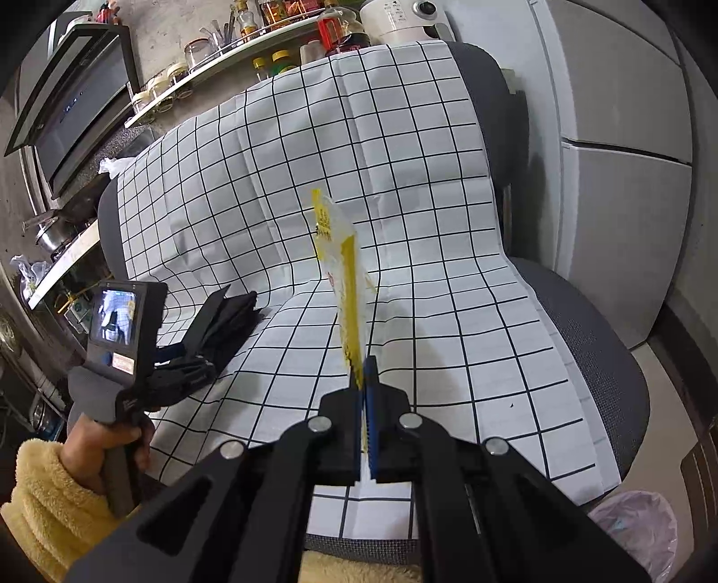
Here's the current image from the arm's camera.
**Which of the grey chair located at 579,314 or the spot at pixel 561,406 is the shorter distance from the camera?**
The spot at pixel 561,406

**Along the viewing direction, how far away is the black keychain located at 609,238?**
Can't see any black keychain

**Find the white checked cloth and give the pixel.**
404,189

